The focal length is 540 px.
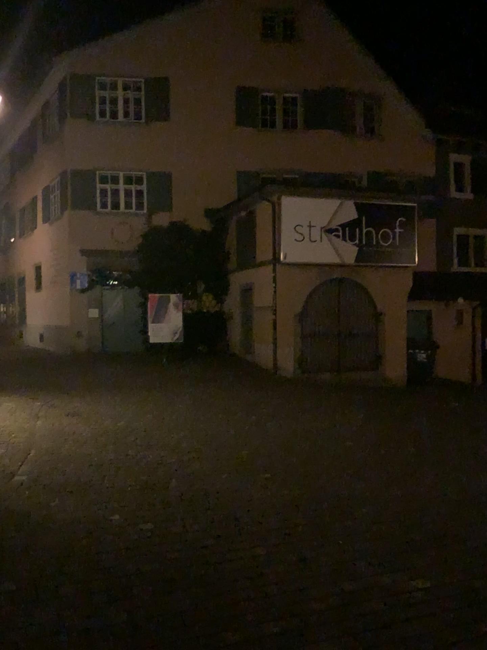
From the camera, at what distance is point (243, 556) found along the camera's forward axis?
129 inches

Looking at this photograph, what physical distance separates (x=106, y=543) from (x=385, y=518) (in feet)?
6.57

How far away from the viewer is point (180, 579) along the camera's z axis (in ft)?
9.67

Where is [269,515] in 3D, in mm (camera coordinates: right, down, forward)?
(193, 1441, 3945)

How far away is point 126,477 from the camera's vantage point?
180 inches

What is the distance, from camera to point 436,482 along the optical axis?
483 centimetres

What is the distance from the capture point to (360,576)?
3.08 metres

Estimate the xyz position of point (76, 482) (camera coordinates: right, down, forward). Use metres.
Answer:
(-1.35, 1.33, 4.38)

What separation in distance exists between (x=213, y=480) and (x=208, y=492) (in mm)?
333

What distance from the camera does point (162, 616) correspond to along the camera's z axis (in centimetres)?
257

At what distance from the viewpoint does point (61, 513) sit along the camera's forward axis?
3.77 m

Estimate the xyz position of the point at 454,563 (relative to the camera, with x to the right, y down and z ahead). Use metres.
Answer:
(1.30, 1.50, 3.31)

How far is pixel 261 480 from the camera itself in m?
4.75

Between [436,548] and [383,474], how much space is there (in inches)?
58.2

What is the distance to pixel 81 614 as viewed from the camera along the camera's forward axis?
2564 millimetres
